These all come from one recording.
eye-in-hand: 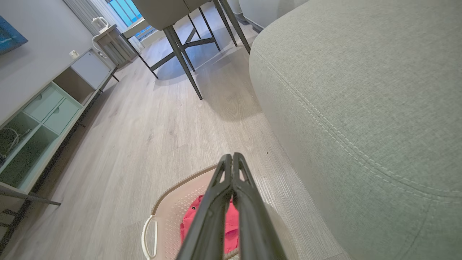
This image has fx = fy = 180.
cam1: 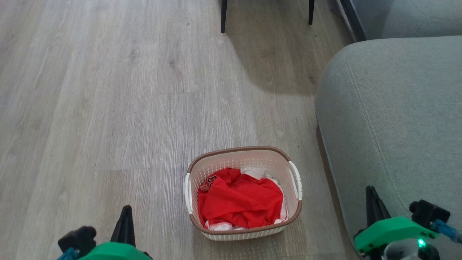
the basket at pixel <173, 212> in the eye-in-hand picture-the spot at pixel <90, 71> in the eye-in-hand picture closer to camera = the basket at pixel <173, 212> in the eye-in-hand picture
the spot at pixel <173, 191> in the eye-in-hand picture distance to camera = 19.5 in
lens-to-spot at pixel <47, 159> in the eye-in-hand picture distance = 48.1 in
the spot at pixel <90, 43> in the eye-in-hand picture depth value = 104.2 in
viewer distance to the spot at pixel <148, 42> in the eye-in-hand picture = 118.1 in
